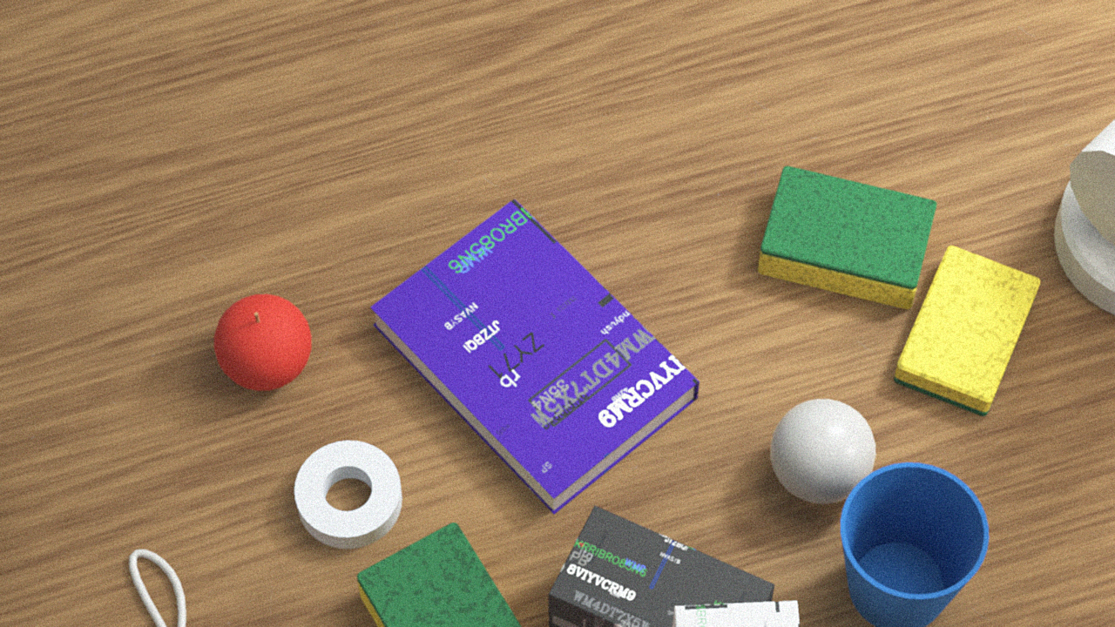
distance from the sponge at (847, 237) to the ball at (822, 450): 0.17 metres
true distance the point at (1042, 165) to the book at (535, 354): 0.38 metres
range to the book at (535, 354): 1.69 metres
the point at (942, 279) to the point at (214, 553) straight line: 0.51 metres
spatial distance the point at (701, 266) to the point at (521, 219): 0.13 metres
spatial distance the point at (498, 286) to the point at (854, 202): 0.25 metres
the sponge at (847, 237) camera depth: 1.72 metres
